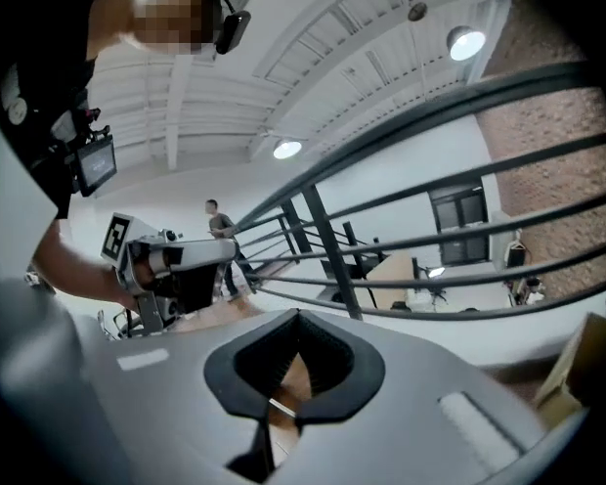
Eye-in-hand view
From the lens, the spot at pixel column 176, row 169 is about 217cm away.
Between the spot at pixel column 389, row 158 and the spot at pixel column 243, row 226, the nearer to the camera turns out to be the spot at pixel column 243, row 226.
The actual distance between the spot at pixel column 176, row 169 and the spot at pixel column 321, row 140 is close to 385cm.
